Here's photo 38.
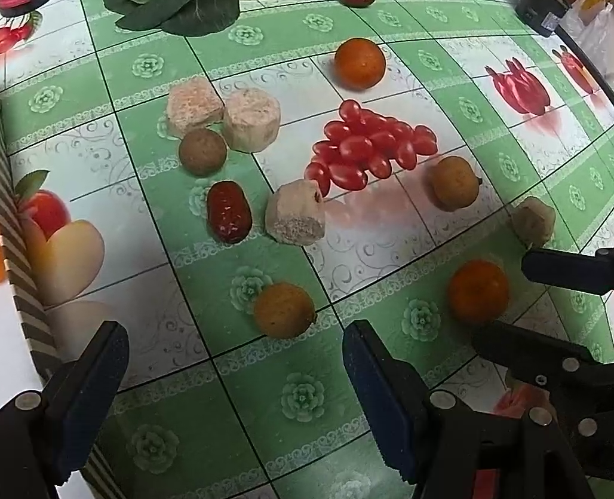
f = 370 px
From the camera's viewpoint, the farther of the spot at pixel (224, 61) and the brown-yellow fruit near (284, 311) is the spot at pixel (224, 61).
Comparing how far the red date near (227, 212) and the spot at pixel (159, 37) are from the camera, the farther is the spot at pixel (159, 37).
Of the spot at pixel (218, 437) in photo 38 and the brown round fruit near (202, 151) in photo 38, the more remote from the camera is the brown round fruit near (202, 151) in photo 38.
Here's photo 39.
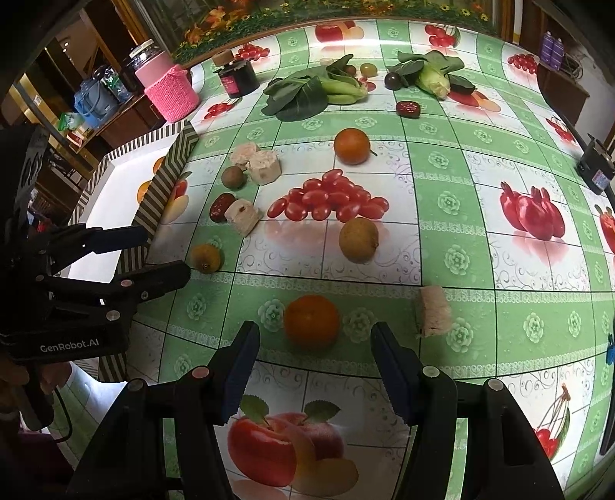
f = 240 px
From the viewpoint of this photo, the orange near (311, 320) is 0.124 m away.
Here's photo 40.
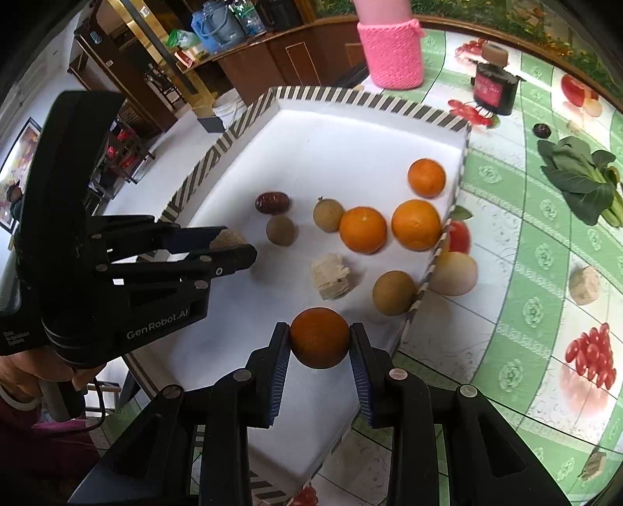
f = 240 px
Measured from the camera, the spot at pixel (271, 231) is 0.176 m away.
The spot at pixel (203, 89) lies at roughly 1.300 m from the camera.
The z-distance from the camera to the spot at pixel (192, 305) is 0.103 m.
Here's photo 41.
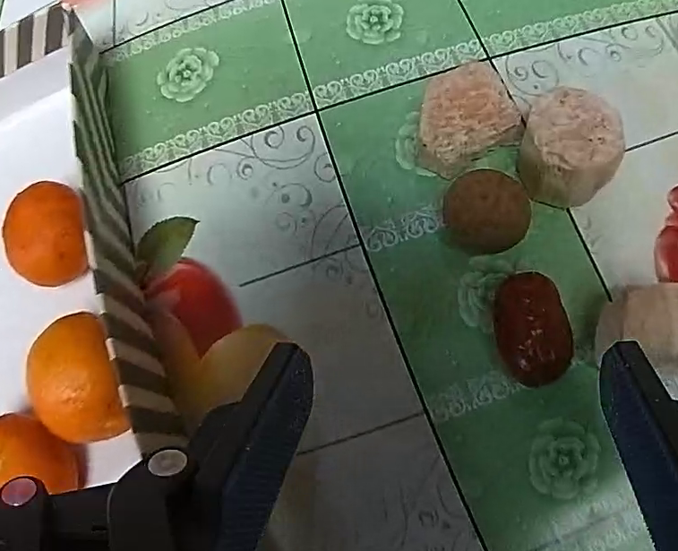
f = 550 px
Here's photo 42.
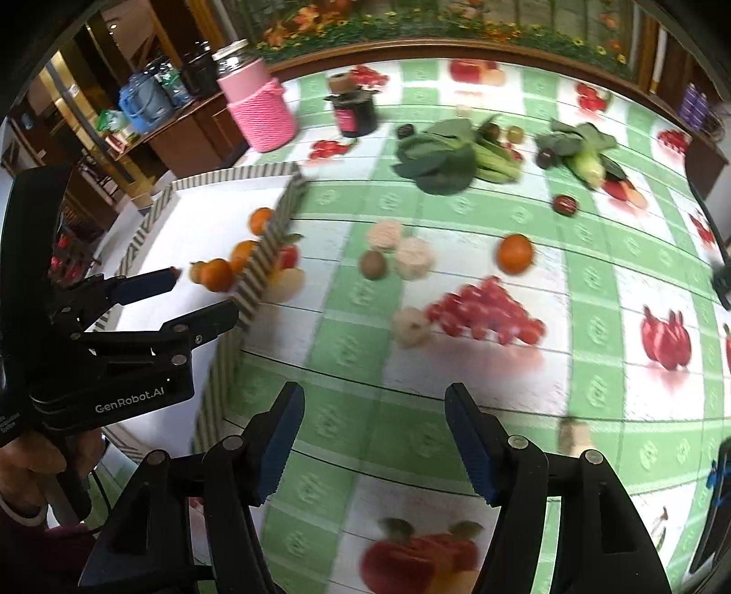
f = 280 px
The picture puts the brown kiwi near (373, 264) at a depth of 0.209 m.
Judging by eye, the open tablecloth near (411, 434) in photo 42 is 0.170 m from the camera.
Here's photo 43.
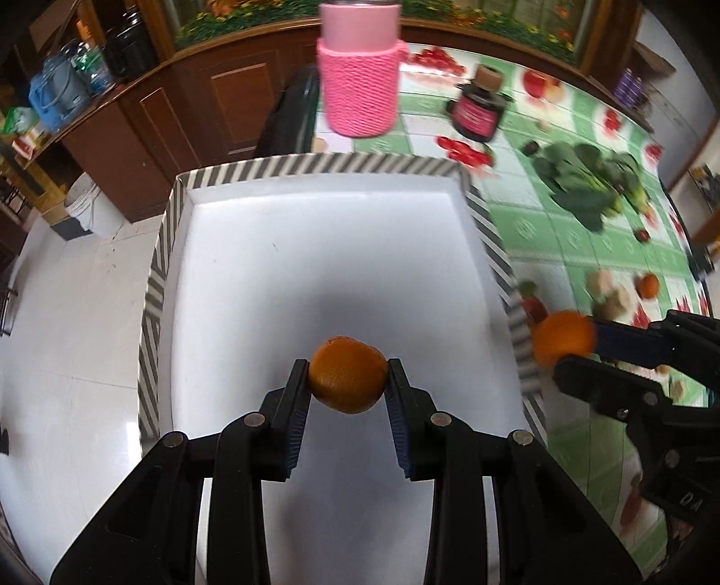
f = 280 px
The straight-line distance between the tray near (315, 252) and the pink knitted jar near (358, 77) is 0.161 m.
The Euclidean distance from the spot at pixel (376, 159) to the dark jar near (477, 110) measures 0.161 m.
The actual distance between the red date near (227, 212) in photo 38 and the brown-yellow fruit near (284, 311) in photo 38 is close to 0.049 m.
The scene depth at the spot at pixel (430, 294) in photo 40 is 0.149 m.
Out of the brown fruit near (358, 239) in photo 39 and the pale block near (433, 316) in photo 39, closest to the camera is the pale block.
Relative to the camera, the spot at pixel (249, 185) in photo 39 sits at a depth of 0.208 m.
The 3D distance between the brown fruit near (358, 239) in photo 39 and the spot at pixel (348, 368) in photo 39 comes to 0.079 m.
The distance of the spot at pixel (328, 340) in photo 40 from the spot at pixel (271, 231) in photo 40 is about 0.098 m.
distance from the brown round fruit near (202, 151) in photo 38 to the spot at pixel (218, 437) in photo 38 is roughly 0.126 m
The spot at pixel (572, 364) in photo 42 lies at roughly 0.165 m from the camera.
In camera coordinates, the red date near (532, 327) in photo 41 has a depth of 0.127 m.
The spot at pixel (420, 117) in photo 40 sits 0.175 m from the camera.
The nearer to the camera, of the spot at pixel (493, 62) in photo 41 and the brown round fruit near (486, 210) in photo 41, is the brown round fruit near (486, 210) in photo 41.
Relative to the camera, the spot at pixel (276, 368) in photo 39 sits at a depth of 0.142 m.
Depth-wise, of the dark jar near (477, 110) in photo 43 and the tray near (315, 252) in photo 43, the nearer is the tray.
